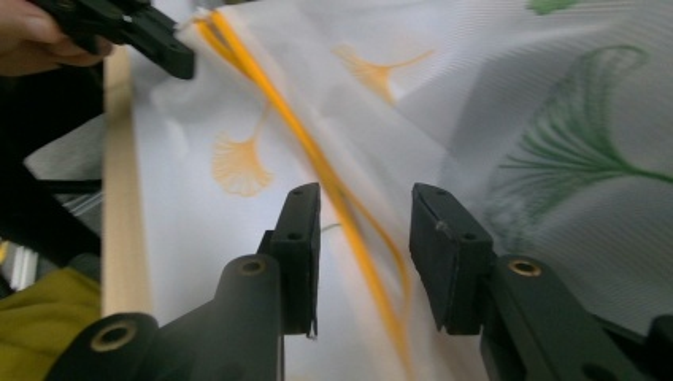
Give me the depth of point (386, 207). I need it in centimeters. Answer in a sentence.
Relative to the camera, point (386, 207) sits at a depth of 13.9 centimeters.
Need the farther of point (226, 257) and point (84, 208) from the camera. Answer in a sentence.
Between point (84, 208) and point (226, 257), the one that lies farther from the camera is point (84, 208).
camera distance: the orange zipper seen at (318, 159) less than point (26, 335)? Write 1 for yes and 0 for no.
1
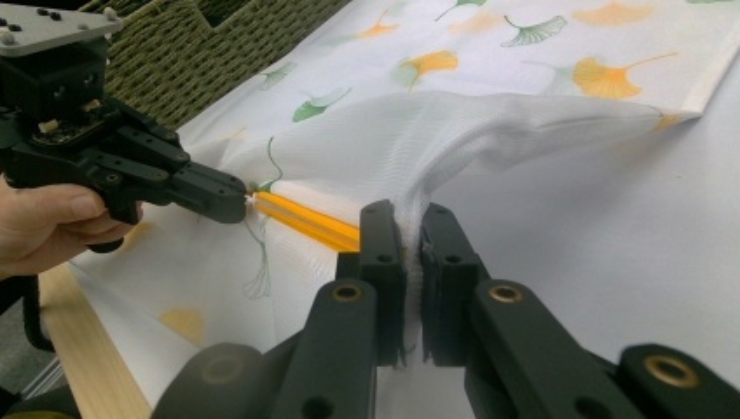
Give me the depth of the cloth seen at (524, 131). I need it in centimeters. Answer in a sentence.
Relative to the camera, the cloth seen at (524, 131) sits at a depth of 13.9 centimeters.
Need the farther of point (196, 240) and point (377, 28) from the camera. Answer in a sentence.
Between point (377, 28) and point (196, 240), the one that lies farther from the camera is point (377, 28).
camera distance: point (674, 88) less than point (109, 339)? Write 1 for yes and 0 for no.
1
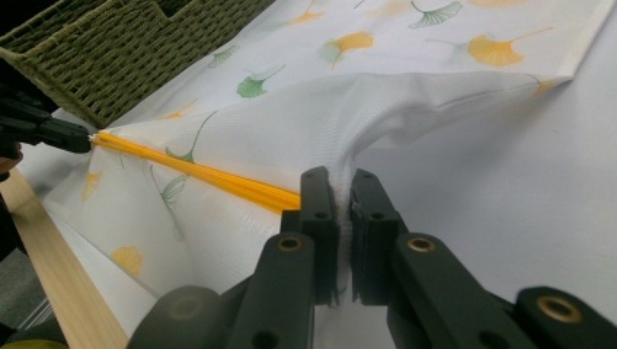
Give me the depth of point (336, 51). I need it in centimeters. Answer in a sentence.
Relative to the camera, point (336, 51) sits at a depth of 33.7 centimeters.
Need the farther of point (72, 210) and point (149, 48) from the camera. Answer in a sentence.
Between point (149, 48) and point (72, 210), the one that lies farther from the camera is point (149, 48).
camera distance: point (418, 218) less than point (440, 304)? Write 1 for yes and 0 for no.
0
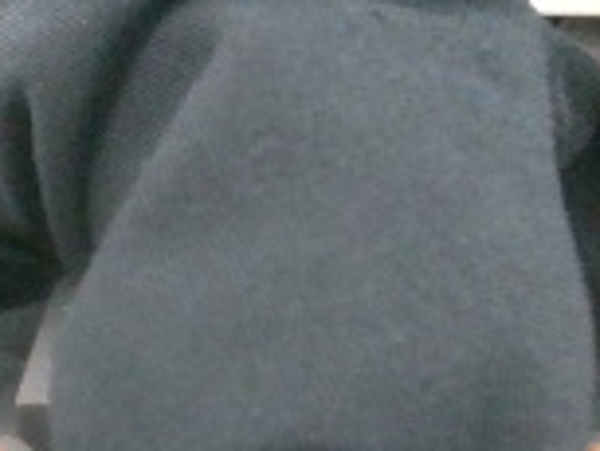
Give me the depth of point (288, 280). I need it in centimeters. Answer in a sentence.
Relative to the camera, point (288, 280) sits at a depth of 6.6 centimeters.
